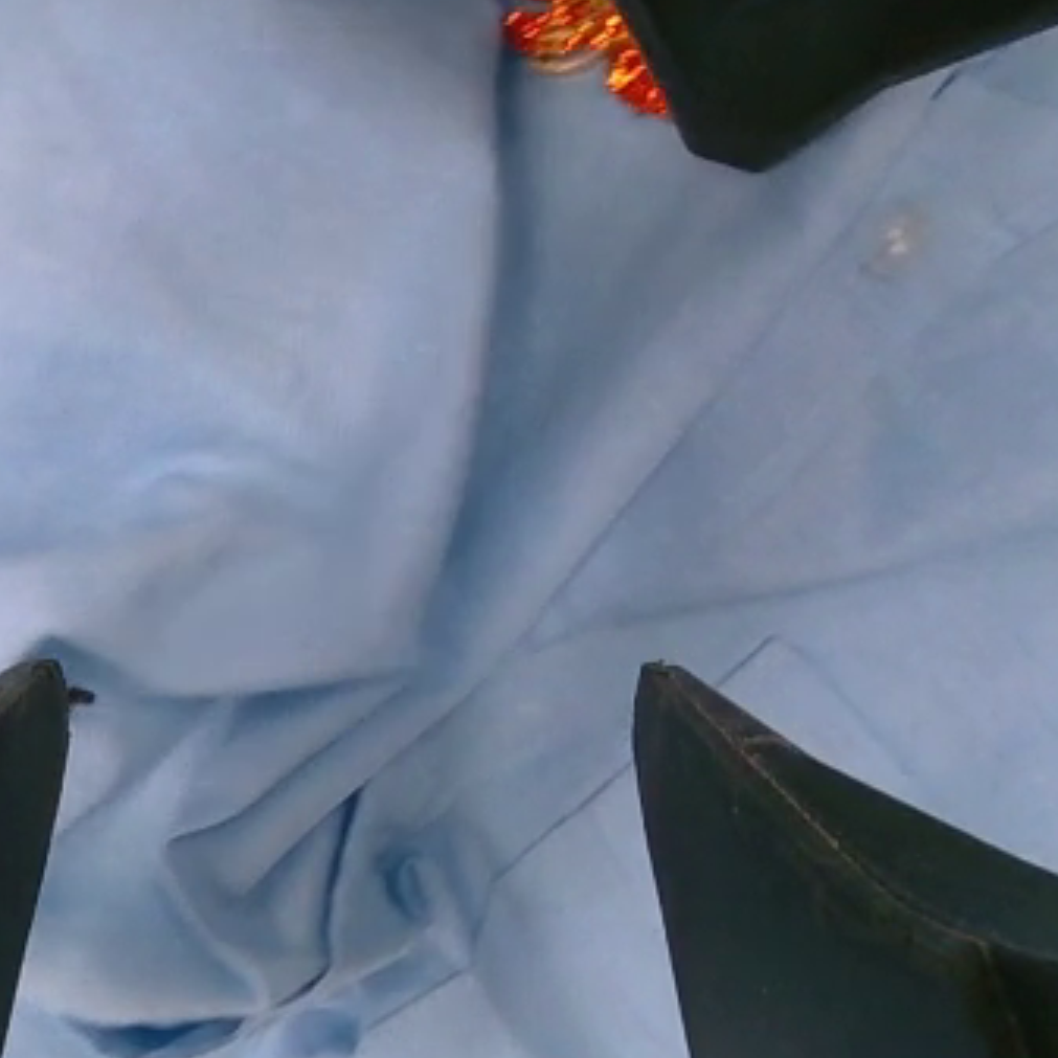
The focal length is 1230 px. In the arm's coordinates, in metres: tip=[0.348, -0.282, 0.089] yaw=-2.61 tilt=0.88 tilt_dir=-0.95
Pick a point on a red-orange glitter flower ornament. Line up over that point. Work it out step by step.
Red-orange glitter flower ornament: pixel (572, 32)
Going straight down, the gripper lands at: (397, 656)
Gap right in the picture: about 0.029 m
Gap up in the picture: about 0.103 m
Picture right, in the arm's axes = (cos(yaw), sin(yaw)) = (cos(-2.61), sin(-2.61)) = (-0.862, -0.507)
Picture up, in the arm's axes = (-sin(yaw), cos(yaw)) = (0.507, -0.862)
Move = gap right * picture right + gap up * picture up = 0.029 * (-0.862, -0.507) + 0.103 * (0.507, -0.862) = (0.027, -0.103) m
Target = tip + move = (0.348, -0.282) + (0.027, -0.103) = (0.375, -0.385) m
Distance to move = sqrt(0.027^2 + (-0.103)^2) = 0.106 m
Lined up already (within 0.02 m)? 0.106 >= 0.02, so no
